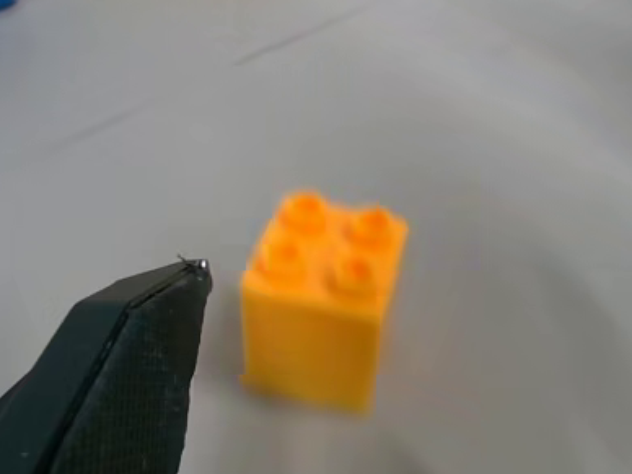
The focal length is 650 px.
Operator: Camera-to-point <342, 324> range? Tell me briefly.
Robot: The distance between the lens and point <342, 324> is 5.2 inches.
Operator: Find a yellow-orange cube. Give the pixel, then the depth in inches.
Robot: <323, 295>, 5.2 inches
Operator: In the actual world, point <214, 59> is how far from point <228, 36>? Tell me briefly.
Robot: The direct distance between point <214, 59> and point <228, 36> works out to 0.9 inches.
